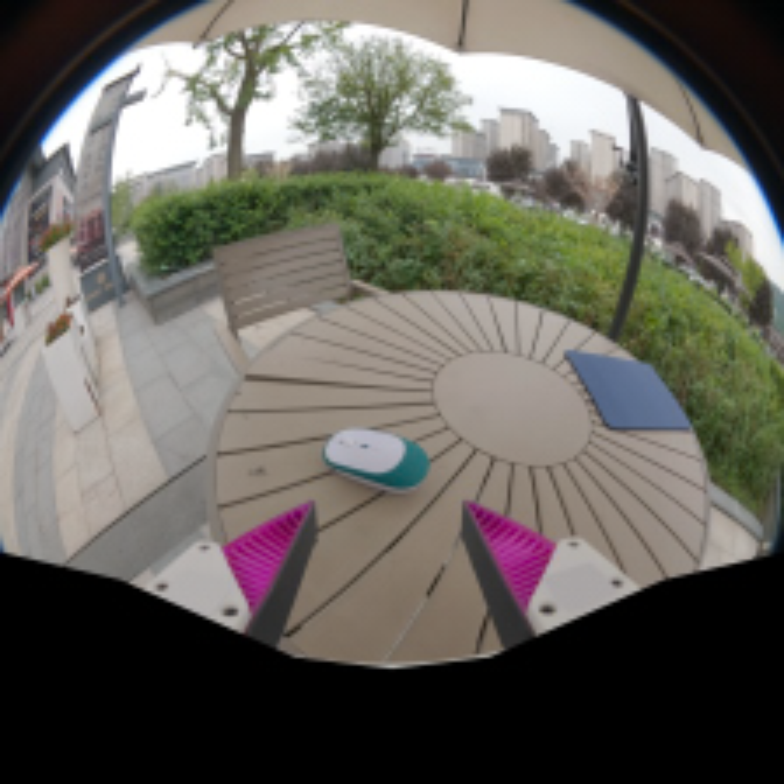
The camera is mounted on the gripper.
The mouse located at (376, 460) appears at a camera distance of 0.28 m.
